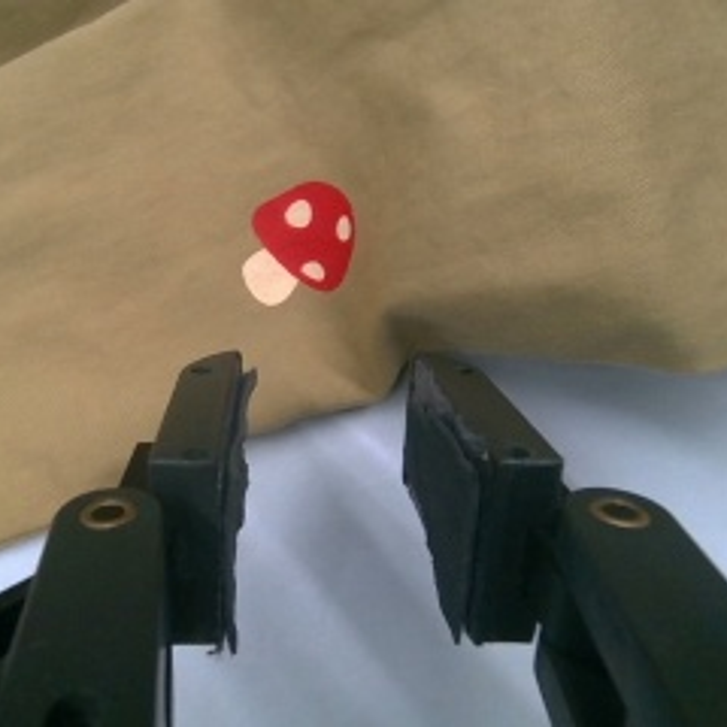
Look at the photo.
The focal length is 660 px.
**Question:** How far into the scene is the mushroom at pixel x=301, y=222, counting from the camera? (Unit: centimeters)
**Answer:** Depth: 14.6 centimeters.

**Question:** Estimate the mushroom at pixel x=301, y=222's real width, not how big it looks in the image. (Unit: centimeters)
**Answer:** Something like 1.9 centimeters.

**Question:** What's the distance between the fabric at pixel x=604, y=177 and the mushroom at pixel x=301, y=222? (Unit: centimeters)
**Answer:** Somewhere around 6.1 centimeters.

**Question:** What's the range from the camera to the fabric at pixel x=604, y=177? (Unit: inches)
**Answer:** 4.5 inches, roughly.

